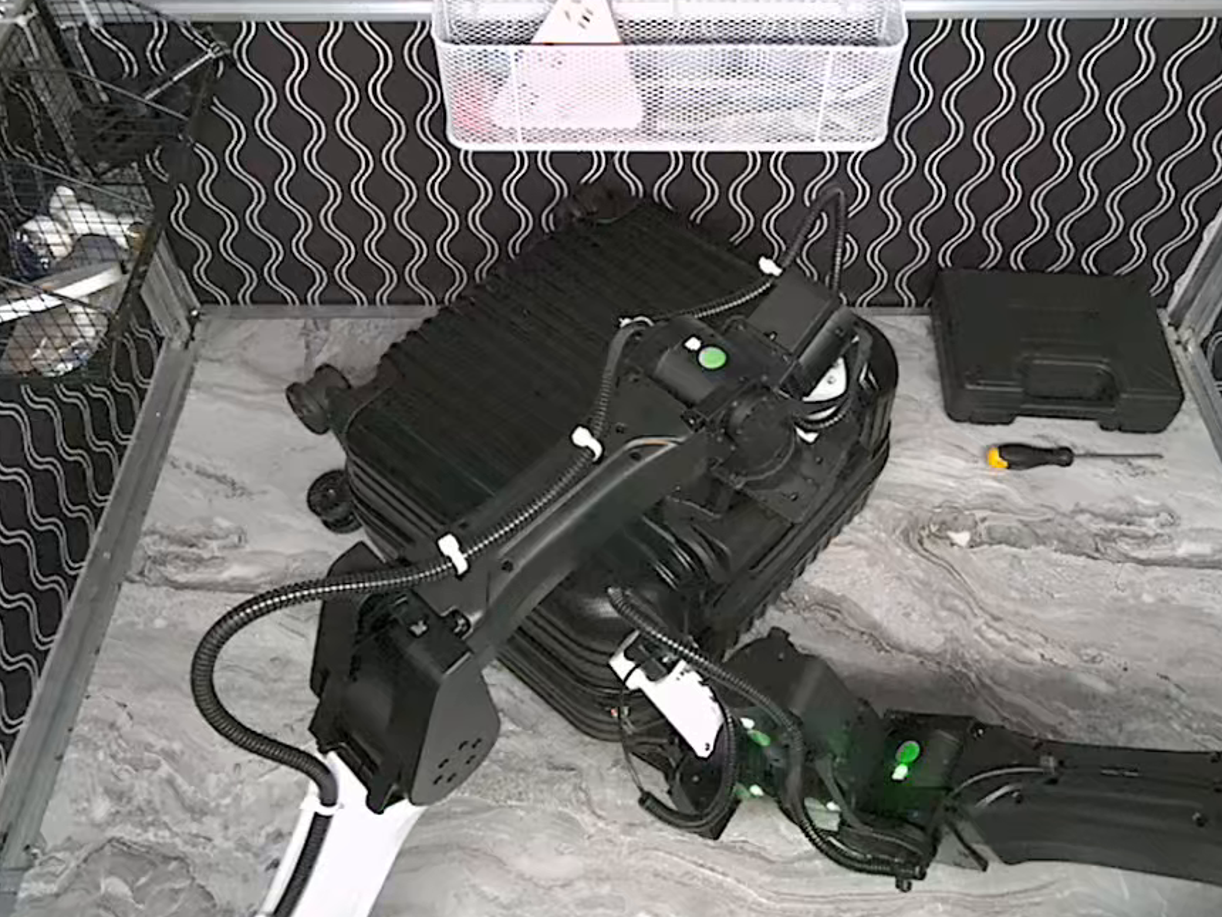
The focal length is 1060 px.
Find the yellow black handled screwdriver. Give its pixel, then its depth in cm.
(1003, 455), 107.7 cm
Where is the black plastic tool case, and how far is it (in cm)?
(1076, 347), 112.6 cm
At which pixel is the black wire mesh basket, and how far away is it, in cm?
(22, 238), 85.5 cm
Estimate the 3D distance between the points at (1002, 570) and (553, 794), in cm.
47.3
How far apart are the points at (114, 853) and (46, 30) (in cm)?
70.5
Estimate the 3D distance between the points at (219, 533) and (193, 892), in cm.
33.5
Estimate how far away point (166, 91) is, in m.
0.935
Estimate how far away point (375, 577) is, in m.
0.527
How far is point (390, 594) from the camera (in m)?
0.567
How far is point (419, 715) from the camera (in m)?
0.512
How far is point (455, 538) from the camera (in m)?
0.528
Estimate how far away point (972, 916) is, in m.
0.825
